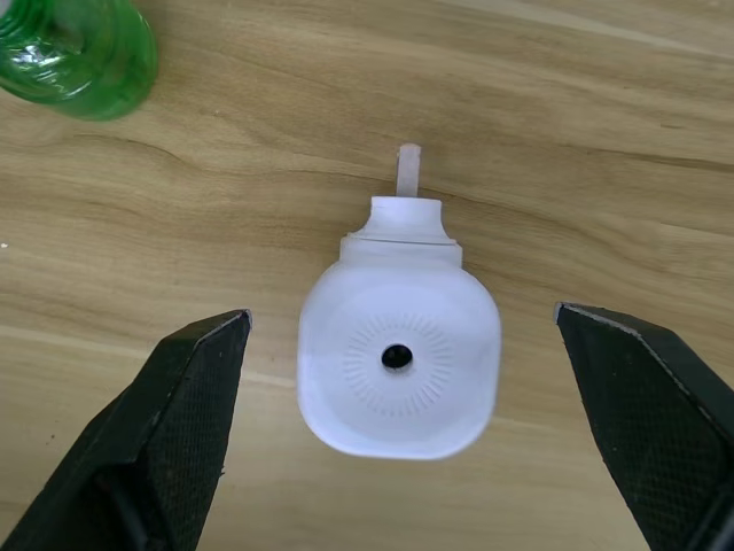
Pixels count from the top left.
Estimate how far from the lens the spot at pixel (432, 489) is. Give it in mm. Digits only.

169

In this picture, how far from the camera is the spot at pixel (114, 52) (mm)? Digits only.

123

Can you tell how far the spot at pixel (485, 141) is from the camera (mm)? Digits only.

154

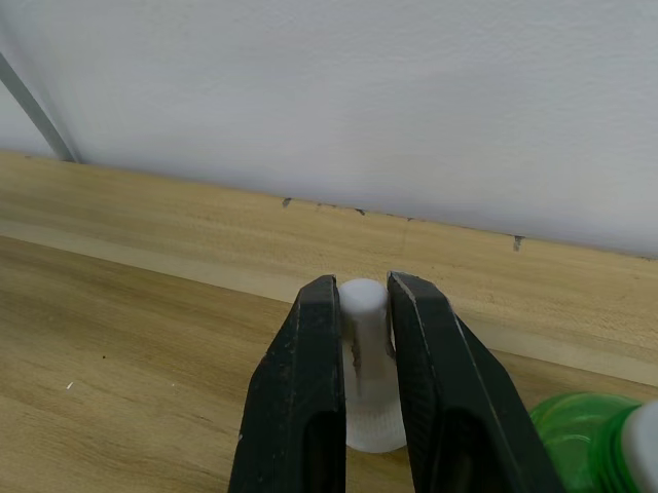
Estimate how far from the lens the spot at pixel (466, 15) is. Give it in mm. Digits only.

126

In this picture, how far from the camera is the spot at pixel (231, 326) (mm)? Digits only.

141

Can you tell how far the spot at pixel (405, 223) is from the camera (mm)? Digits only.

169

